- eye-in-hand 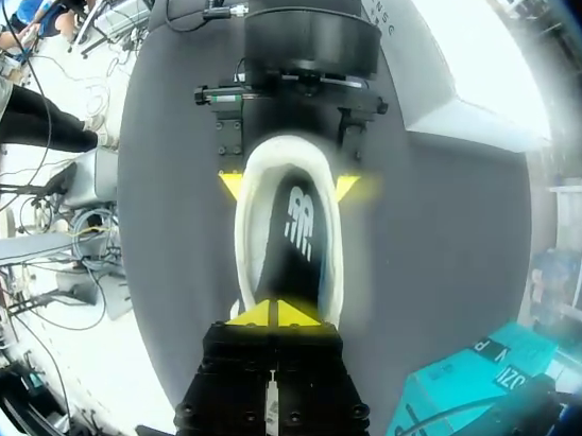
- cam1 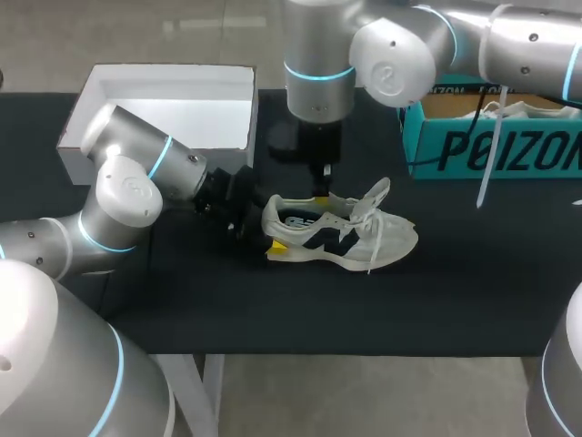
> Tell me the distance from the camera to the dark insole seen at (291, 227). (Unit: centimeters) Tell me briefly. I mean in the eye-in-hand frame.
Somewhere near 19.6 centimeters.
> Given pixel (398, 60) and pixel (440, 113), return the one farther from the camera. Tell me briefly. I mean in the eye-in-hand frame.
Pixel (398, 60), by depth.
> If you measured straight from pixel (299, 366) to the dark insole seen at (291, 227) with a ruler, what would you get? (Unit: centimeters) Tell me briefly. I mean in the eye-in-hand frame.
About 13.6 centimeters.
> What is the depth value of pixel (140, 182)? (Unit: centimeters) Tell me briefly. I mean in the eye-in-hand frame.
Its depth is about 22.8 centimeters.
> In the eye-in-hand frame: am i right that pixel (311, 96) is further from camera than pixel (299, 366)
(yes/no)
Yes
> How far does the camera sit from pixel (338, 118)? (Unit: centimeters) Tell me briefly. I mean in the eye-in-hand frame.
23.1 centimeters or so.
